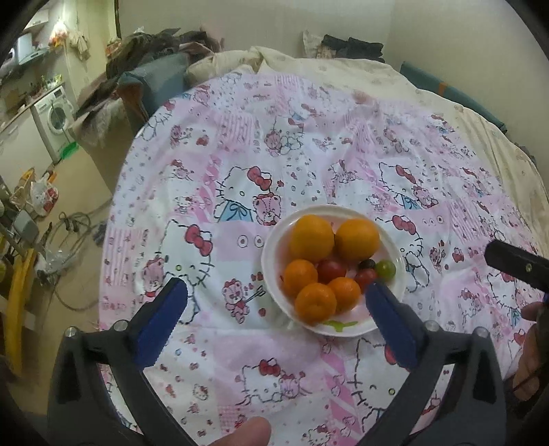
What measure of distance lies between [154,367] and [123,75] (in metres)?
0.480

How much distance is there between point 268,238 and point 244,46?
55.77 inches

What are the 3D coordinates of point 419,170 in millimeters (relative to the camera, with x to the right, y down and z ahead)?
(339, -116, 404)

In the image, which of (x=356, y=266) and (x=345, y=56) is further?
(x=345, y=56)

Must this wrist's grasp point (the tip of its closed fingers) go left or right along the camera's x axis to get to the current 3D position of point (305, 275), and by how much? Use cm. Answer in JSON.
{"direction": "right", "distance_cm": 3.3}

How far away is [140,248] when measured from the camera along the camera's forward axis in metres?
0.261

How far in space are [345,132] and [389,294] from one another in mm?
466

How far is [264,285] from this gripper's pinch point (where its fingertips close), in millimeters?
127

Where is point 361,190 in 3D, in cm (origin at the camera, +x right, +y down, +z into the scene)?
(15.7, -5.5, 36.2)

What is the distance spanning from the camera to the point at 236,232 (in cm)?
28.4

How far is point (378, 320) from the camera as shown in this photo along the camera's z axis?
0.280 ft

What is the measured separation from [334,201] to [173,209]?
25.4cm

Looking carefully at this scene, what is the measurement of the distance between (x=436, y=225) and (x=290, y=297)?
0.306 meters

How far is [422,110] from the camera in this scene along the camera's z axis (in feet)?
2.218

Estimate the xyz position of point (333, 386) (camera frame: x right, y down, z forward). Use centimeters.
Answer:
(6.3, 18.3, 17.3)

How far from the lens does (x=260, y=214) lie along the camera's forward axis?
31.7 centimetres

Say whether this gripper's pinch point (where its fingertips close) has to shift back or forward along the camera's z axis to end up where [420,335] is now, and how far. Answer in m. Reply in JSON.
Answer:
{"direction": "back", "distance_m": 0.074}

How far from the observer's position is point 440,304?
22.4cm

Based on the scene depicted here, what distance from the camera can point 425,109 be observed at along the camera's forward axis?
0.692 m

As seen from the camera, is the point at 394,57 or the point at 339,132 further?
the point at 394,57

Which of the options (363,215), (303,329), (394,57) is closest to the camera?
(303,329)

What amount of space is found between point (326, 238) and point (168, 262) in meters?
0.196

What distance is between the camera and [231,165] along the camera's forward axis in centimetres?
38.1

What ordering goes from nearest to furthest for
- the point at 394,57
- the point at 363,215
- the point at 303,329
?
the point at 303,329
the point at 363,215
the point at 394,57

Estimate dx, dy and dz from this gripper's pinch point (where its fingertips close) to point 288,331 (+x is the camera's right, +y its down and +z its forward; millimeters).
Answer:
(15, 93, 86)

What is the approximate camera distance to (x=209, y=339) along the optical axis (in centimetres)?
19.5

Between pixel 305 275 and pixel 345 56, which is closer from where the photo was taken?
pixel 305 275
